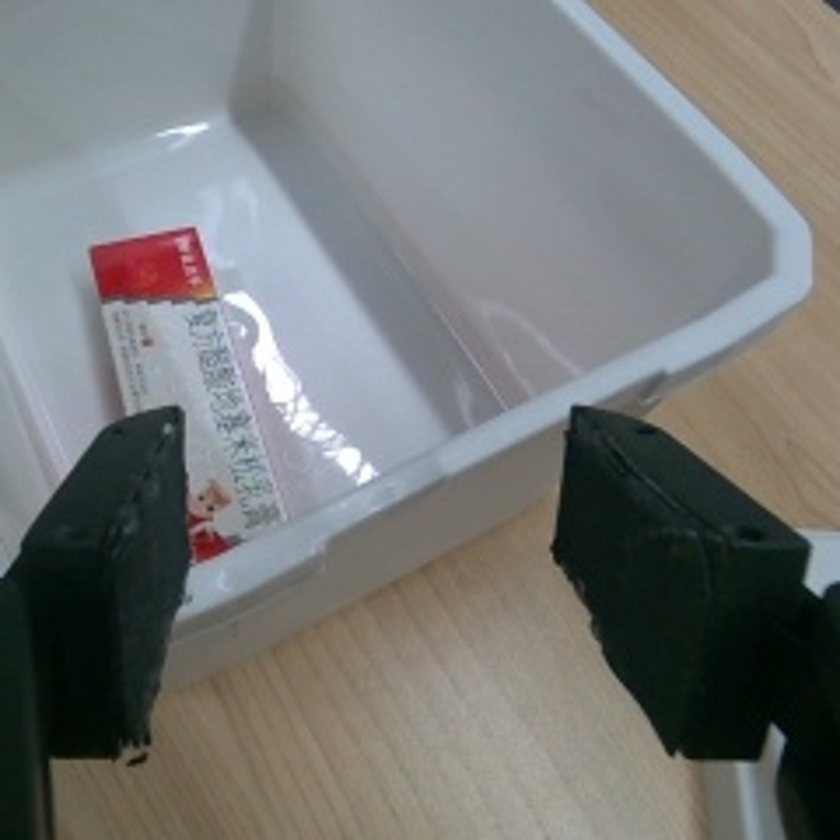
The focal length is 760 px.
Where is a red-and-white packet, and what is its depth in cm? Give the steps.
Position in the image: (155, 278)
Edge pixels: (127, 410), (240, 375)
Apparent span = sqrt((240 - 127)**2 + (410 - 375)**2) = 118 px
Real span ~ 3.9 cm
Depth = focal length * real span / apparent span = 760 * 3.9 / 118 = 25.1 cm
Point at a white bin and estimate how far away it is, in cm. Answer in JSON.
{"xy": [505, 246], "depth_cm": 25.5}
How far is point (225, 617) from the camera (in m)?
0.12
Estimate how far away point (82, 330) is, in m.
0.29
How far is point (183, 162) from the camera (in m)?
0.33
